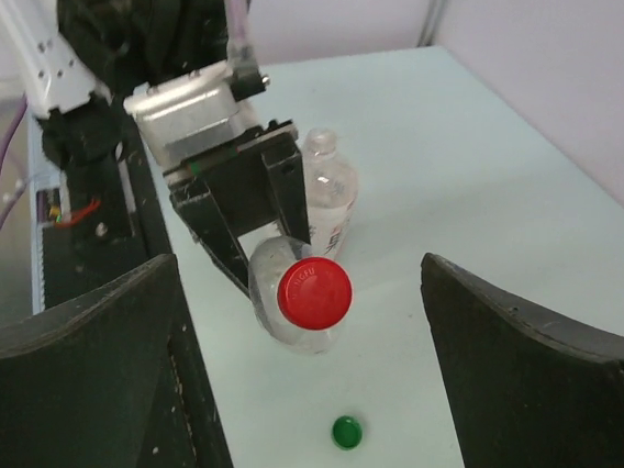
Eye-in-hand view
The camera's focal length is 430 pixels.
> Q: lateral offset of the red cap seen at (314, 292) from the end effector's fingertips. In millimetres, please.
That's 7 mm to the right.
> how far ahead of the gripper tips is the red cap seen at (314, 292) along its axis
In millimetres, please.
6 mm ahead.
